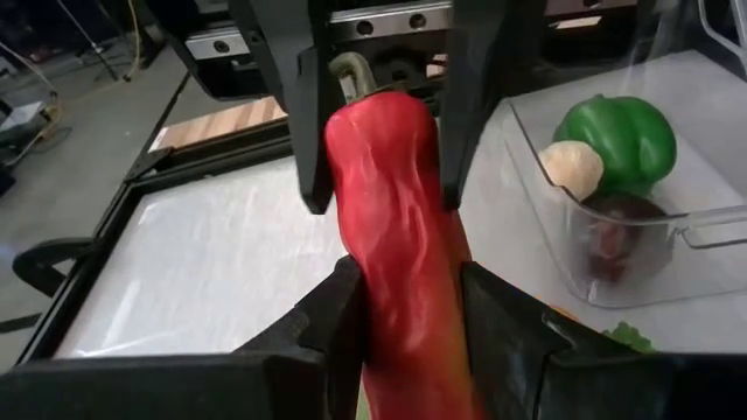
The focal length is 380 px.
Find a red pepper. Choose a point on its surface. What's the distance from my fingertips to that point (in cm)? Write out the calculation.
Where the fingertips would meet: at (412, 279), depth ≈ 11.0 cm
Red pepper: at (403, 235), depth ≈ 9.5 cm
Ahead = object depth - fingertip depth = 9.5 - 11.0 = -1.5 cm
Right of the fingertips ≈ -0.4 cm
Down from the fingertips ≈ -1.4 cm
Straight-line distance = sqrt(ahead^2 + right^2 + down^2) = sqrt((-1.5)^2 + (-0.4)^2 + (-1.4)^2) = 2.1 cm
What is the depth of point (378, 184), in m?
0.10
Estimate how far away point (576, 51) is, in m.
0.14
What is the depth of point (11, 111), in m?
3.25
